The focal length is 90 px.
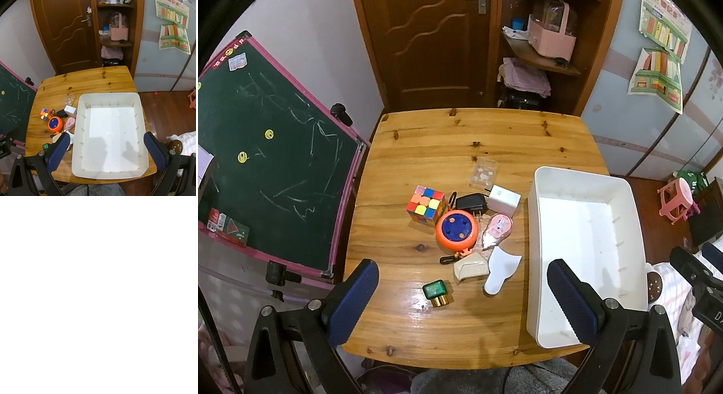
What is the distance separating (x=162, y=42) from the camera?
613 millimetres

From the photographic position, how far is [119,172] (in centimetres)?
25.9

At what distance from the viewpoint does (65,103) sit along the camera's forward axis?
1.593ft

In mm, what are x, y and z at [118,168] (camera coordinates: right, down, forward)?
(71, 266, 273)

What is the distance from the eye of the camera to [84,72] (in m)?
0.62

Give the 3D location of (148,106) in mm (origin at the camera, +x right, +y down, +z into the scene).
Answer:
(672, 112, 1124)

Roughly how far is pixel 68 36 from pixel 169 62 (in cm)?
141.0

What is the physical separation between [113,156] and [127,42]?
0.93 metres

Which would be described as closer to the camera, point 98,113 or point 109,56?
point 98,113

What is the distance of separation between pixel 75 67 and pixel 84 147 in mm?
1545

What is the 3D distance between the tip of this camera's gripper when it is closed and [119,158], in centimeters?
26.0

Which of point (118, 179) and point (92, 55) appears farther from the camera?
point (92, 55)

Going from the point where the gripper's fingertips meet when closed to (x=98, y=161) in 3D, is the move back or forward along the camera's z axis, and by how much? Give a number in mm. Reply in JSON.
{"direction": "forward", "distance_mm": 177}

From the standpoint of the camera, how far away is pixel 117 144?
0.33 m

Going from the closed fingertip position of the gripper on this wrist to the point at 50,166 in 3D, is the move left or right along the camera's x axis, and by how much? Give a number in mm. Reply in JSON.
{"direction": "left", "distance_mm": 58}

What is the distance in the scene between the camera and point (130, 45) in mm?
755

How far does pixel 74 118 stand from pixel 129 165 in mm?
314

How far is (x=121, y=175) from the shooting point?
0.22 meters

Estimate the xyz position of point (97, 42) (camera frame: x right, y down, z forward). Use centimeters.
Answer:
(-3.0, -85.2, 125.7)

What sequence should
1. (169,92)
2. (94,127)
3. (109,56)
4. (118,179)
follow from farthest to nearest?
(169,92) > (109,56) > (94,127) > (118,179)

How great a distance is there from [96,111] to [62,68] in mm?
1514

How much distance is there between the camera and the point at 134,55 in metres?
0.77

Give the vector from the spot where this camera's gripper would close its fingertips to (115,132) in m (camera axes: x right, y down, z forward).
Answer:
(0.059, 0.093, 0.238)

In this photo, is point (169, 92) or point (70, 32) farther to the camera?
point (169, 92)

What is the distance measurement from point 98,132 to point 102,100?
0.14m

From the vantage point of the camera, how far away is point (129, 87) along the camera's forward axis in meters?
0.50

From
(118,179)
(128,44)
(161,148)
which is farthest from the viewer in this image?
(128,44)
